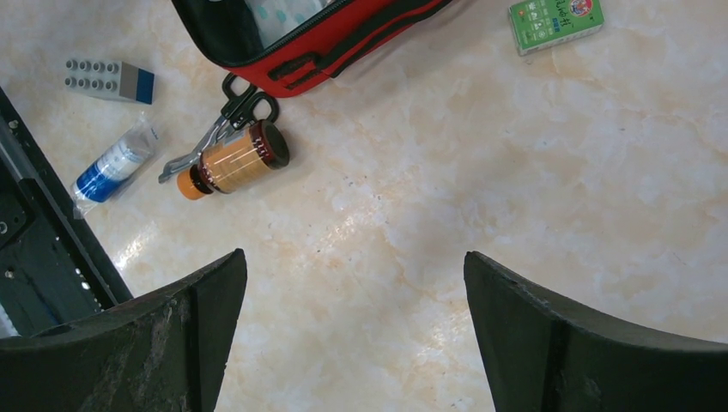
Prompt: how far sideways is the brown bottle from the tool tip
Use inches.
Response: left by 3.5 inches

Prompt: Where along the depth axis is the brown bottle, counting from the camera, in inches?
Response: 12.0 inches

